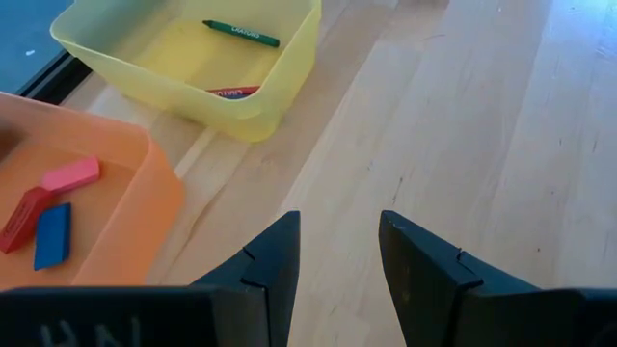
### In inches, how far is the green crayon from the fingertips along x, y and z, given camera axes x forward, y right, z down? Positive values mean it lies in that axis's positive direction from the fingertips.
(8.2, -4.2, -6.9)

